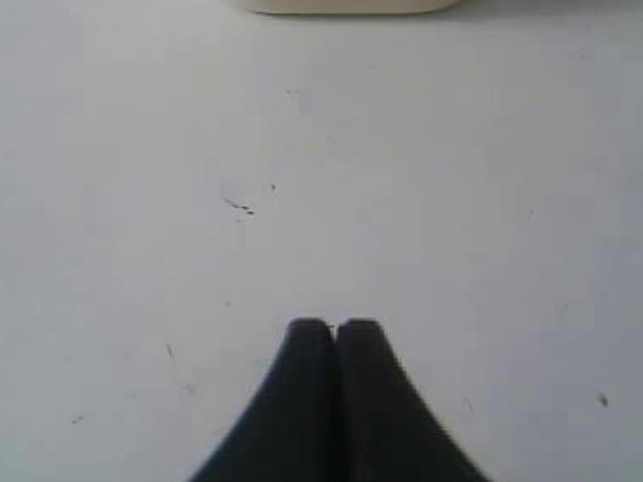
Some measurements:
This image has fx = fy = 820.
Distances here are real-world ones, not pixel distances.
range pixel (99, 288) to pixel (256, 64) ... 14.5 cm
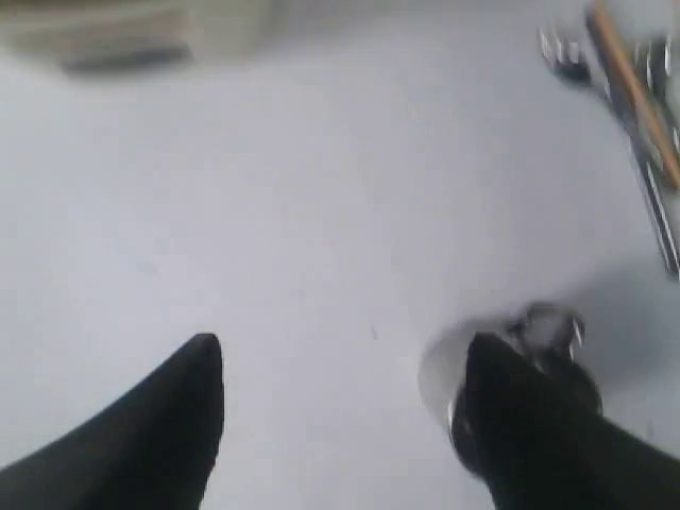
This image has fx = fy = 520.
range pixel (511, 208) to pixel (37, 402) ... 32.8 cm
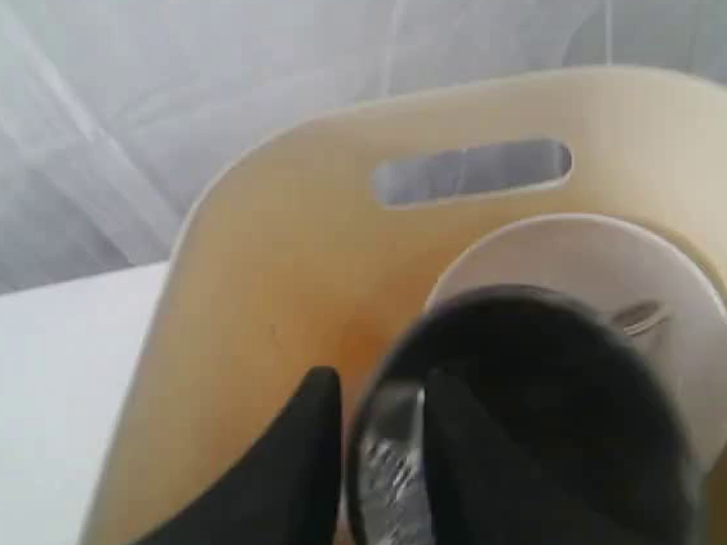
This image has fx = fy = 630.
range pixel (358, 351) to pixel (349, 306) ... 2.7 cm
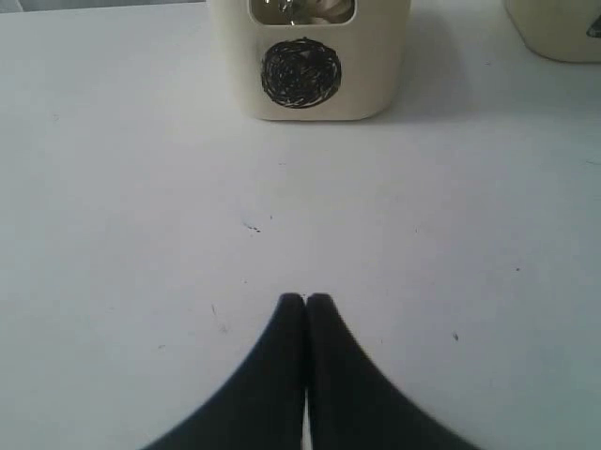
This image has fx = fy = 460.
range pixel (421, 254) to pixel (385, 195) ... 6.2 cm
